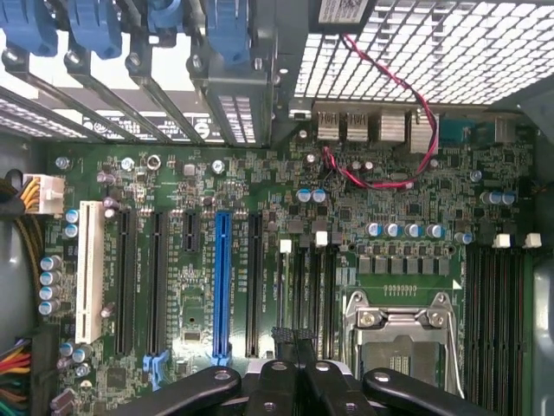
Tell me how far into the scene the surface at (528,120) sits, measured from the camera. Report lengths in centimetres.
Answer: 21.2
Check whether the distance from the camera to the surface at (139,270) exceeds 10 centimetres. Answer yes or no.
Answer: yes
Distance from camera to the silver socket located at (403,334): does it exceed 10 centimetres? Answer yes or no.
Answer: yes
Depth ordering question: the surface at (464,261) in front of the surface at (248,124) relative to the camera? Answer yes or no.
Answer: no
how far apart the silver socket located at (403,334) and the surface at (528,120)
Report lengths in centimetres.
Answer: 15.6
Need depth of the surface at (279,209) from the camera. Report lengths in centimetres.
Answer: 22.3
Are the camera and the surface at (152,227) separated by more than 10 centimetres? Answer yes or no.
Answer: yes
